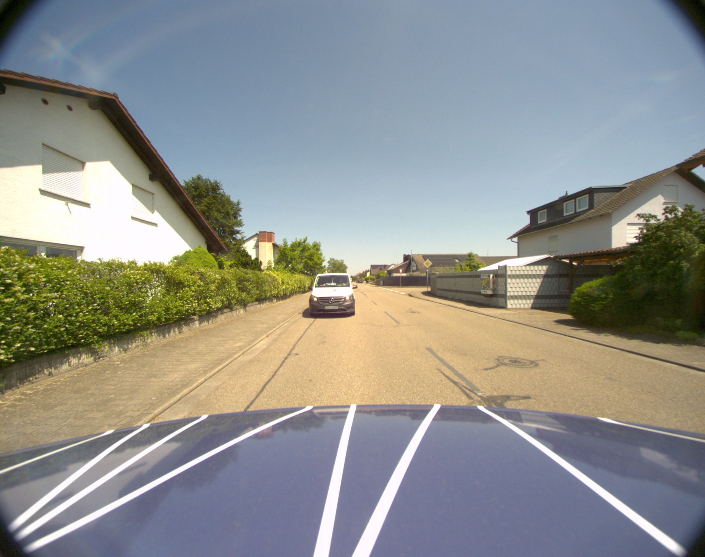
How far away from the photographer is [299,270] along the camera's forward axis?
29253 millimetres

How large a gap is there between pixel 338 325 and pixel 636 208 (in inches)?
858

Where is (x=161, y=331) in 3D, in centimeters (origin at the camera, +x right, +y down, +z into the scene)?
(-472, 124, 607)

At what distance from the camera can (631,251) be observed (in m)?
6.85

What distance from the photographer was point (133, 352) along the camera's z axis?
5234 millimetres

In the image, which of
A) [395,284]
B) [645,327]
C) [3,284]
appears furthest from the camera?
[395,284]

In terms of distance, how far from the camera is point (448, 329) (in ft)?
26.8

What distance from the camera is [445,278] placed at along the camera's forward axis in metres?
19.1

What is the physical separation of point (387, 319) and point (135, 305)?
7833 millimetres

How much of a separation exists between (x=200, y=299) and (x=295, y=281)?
1259 cm

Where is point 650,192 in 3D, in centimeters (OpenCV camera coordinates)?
(1977, -593, 1649)

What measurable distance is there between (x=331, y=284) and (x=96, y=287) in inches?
321

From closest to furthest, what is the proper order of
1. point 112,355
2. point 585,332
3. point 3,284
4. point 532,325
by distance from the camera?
point 3,284 < point 112,355 < point 585,332 < point 532,325

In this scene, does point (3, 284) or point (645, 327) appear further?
point (645, 327)

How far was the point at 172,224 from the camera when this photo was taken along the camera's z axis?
475 inches

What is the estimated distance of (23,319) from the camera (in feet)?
10.7

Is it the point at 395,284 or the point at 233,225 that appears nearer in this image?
the point at 233,225

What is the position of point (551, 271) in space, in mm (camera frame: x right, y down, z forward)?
(9363, -467, 11723)

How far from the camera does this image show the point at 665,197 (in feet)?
54.4

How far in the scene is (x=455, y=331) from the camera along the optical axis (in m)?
7.75

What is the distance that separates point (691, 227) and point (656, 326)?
2.52 metres

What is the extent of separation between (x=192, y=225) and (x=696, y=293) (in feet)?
61.0

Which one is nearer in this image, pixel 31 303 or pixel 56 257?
pixel 31 303
